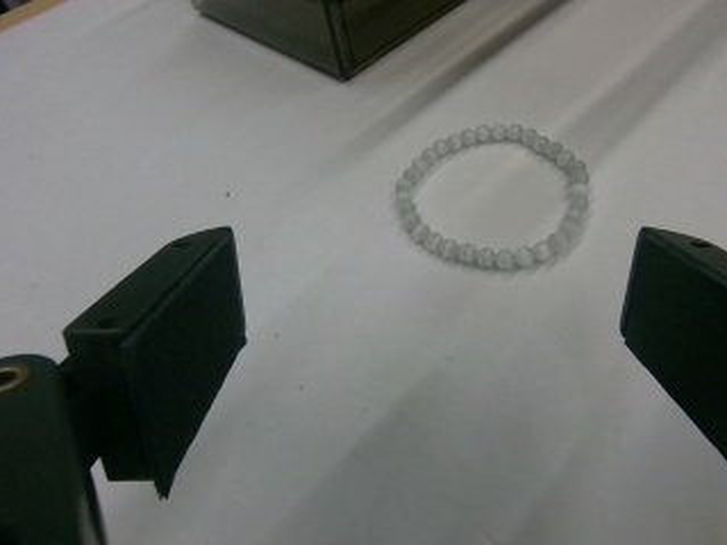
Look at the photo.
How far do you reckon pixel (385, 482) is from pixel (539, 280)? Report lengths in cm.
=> Just about 7.1cm.
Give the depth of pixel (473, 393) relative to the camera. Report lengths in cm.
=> Looks like 12.6cm.
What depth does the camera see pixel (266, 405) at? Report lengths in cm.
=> 13.6cm, roughly.
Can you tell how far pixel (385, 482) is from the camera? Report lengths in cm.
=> 11.7cm.
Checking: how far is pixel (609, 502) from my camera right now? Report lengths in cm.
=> Estimated at 10.4cm.
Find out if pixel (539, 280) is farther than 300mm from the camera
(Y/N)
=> N
